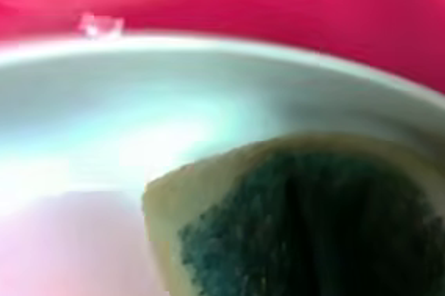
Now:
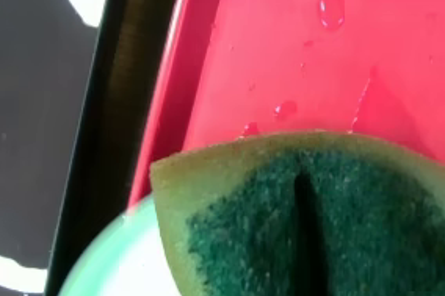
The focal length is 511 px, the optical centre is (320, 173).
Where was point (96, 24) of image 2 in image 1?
out of view
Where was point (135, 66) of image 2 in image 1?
out of view
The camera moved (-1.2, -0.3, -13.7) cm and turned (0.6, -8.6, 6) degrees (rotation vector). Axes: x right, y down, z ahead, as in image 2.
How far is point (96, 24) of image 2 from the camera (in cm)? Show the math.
In image 1: out of view, so can't triangulate
Depth ≈ 20.3 cm
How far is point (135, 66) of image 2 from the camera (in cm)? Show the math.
In image 1: out of view, so can't triangulate
Depth ≈ 21.0 cm
